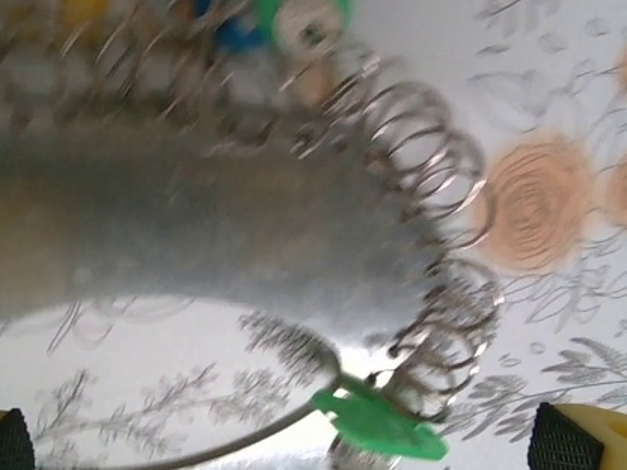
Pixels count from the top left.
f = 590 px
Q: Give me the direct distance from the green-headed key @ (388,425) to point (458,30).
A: 10.8 cm
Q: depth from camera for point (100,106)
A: 13.3 cm
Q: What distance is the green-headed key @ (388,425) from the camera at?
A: 16.3 cm
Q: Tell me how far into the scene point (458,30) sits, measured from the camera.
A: 15.8 cm
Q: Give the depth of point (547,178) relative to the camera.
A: 17.9 cm
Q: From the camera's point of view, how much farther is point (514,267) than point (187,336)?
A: 2.9 cm
